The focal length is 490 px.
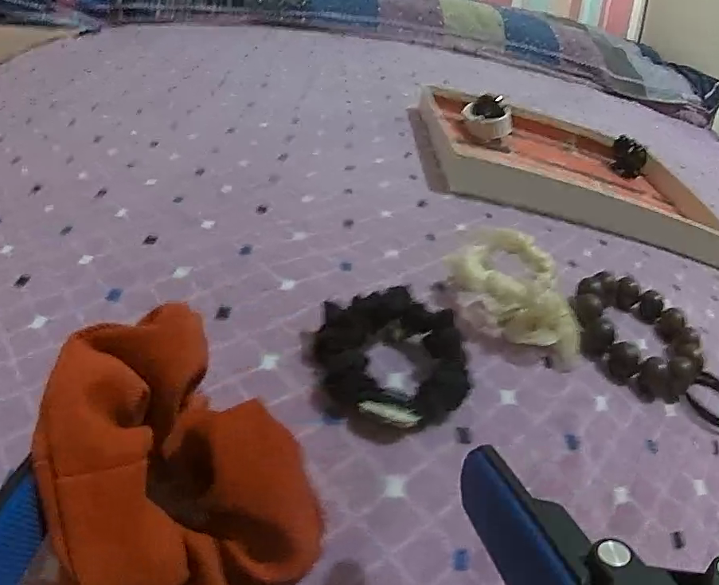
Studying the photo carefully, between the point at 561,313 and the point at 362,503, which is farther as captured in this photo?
the point at 561,313

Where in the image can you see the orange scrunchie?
[169,469]

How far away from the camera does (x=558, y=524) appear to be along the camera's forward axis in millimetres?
81

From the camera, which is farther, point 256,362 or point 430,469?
point 256,362

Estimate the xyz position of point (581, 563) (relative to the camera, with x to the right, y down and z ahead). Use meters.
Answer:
(0.041, 0.045, 0.069)

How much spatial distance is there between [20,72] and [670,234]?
854 millimetres

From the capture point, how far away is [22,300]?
0.192m

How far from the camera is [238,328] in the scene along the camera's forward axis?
0.208 m

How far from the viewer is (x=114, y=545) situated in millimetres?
90

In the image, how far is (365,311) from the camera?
20.5 cm

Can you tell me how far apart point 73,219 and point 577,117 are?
800 mm

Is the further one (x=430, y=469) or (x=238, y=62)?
(x=238, y=62)

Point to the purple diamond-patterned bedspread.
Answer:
(97,198)

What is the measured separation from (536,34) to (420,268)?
3.783ft

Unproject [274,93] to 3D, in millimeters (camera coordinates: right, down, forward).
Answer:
(-93, -236, 543)

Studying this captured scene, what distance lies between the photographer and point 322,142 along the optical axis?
0.427 metres

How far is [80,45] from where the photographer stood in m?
0.733

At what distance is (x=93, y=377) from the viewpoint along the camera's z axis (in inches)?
3.93

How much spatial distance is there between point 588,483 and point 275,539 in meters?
0.133
